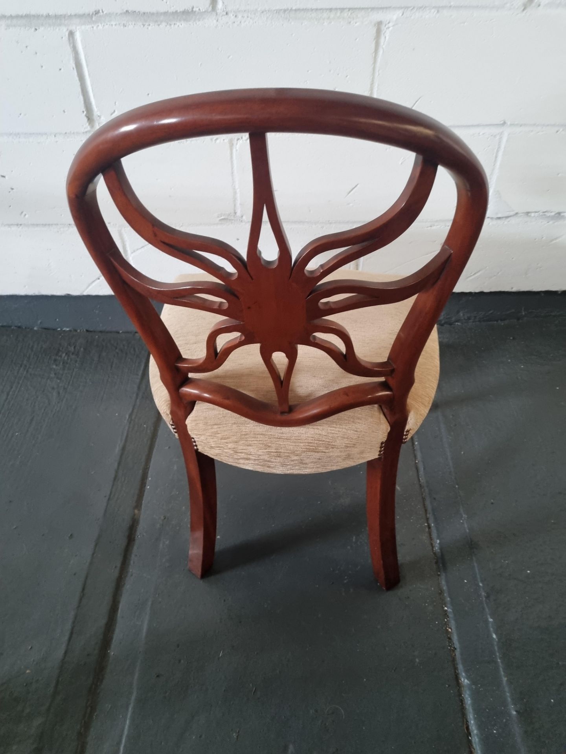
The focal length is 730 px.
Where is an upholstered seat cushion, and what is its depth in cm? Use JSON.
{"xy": [305, 385], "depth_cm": 119.7}
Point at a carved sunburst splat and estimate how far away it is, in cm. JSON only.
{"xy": [278, 283], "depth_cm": 91.1}
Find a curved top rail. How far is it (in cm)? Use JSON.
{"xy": [272, 119], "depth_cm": 75.5}
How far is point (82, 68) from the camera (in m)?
1.58
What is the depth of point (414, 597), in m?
1.51
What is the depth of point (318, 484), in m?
1.74
